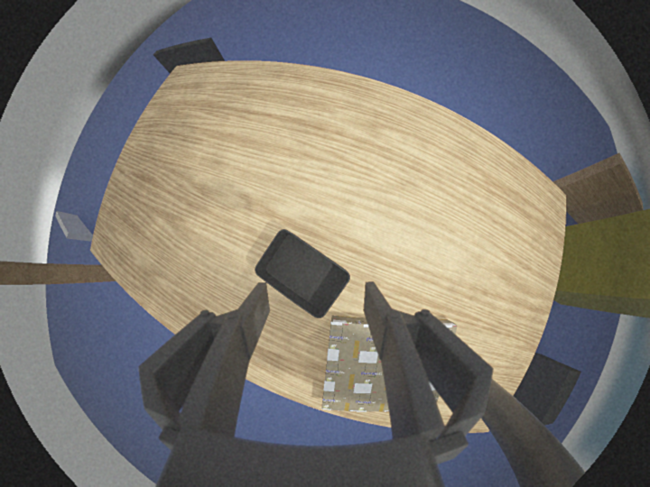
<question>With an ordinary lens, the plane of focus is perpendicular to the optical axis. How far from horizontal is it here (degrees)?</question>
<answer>6</answer>
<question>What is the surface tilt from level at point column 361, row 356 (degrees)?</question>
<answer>0</answer>
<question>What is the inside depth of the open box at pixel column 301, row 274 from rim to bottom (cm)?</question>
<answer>5.5</answer>
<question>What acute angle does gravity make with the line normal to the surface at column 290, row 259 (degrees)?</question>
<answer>0</answer>
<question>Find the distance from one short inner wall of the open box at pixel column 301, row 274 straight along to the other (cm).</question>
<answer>13.9</answer>
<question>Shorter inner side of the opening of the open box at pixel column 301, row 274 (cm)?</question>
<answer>9.0</answer>
